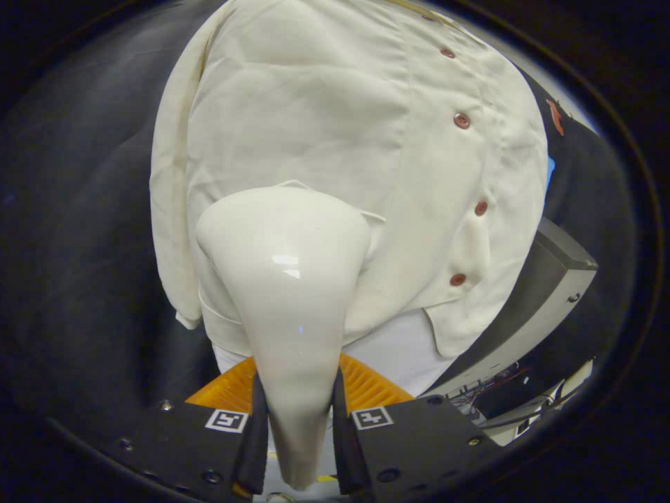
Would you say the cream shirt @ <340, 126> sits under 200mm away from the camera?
Yes
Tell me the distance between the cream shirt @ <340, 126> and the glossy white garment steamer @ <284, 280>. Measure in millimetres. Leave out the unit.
103
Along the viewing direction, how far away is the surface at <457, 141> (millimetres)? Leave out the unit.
120
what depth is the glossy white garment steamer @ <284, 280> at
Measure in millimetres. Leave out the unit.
95
